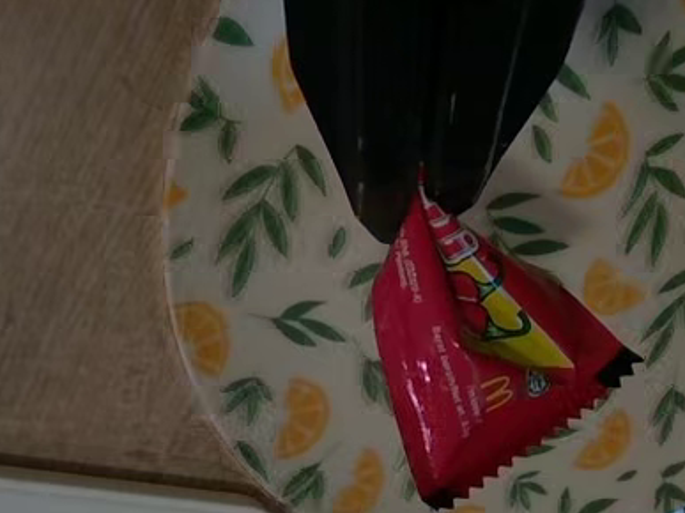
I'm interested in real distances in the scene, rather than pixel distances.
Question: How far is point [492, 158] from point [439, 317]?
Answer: Just about 1.1 in.

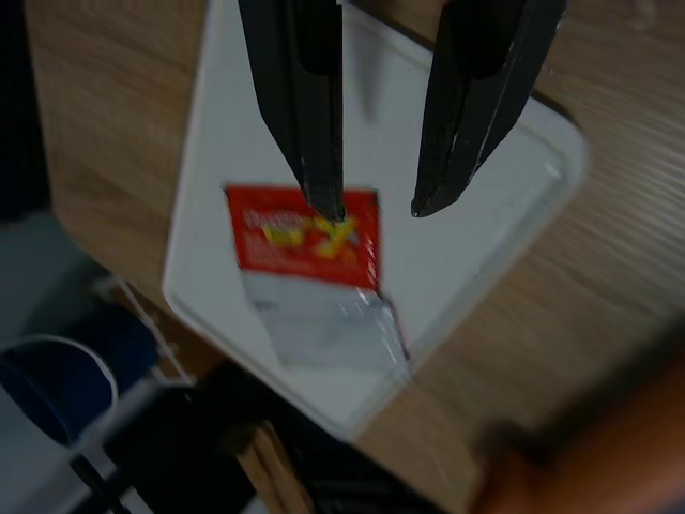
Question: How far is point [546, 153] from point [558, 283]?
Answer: Just about 2.1 in.

